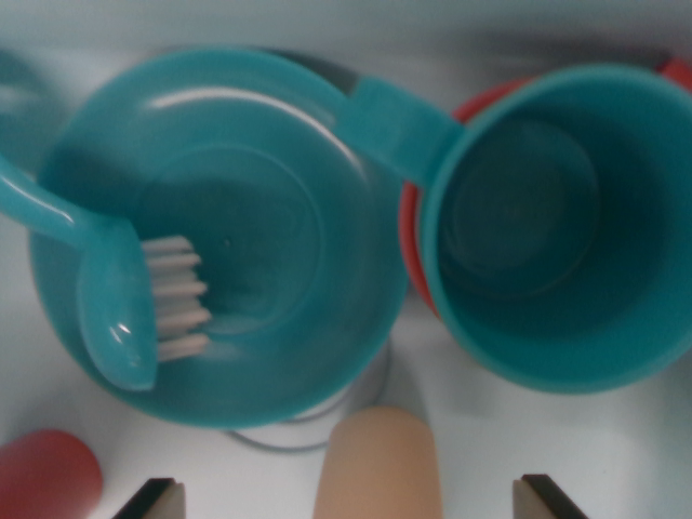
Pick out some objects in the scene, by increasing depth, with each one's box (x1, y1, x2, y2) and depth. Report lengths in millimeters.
1. red rounded object: [398, 78, 531, 315], 132 mm
2. teal dish brush: [0, 157, 211, 390], 145 mm
3. tan cylindrical object: [314, 407, 442, 519], 153 mm
4. teal mug: [335, 65, 692, 392], 159 mm
5. red rounded object: [0, 430, 103, 519], 169 mm
6. teal bowl: [30, 49, 408, 428], 173 mm

